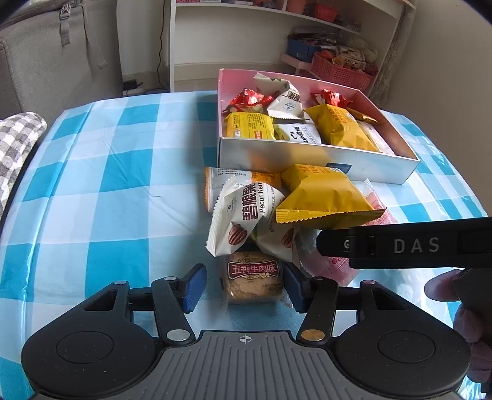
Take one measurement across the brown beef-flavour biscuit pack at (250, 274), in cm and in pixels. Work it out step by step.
True span ~ 3.5 cm
Edges: (249, 251), (252, 302)
Span in pixels = sqrt((252 - 249)**2 + (302 - 251)**2) = 51 px
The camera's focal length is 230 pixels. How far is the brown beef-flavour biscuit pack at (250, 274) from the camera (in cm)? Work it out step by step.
Depth = focal length * true span / span in pixels = 230 * 3.5 / 51 = 15.8 cm
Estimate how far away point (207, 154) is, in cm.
24.4
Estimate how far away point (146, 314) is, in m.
0.14
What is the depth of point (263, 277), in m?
0.14
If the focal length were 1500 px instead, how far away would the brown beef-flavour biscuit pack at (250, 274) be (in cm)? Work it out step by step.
Depth = focal length * true span / span in pixels = 1500 * 3.5 / 51 = 102.9 cm
